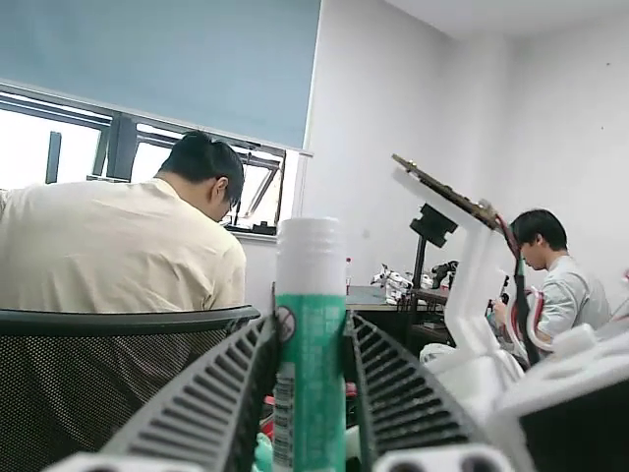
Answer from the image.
> Can you estimate how far the spot at <573, 159> is from the glue stick at <310, 365>?
326 centimetres
> Can you estimate how far the spot at <460, 15> is from the spot at <74, 34>?
257 centimetres
> Can you estimate how far the spot at <382, 86> is from the spot at <158, 351>?
306 centimetres
> Can you estimate how far the spot at <29, 378> is from the spot at <128, 115>?
232 centimetres
> If I'm looking through this camera, how far away is the glue stick at <310, 365>?
12 centimetres
> Compute the depth of the spot at <460, 15> in camera coordinates.
326 centimetres
> How far back from the lens is the spot at <128, 115>?
255 centimetres
> What's the range from the camera to the spot at <74, 34>?
236 centimetres
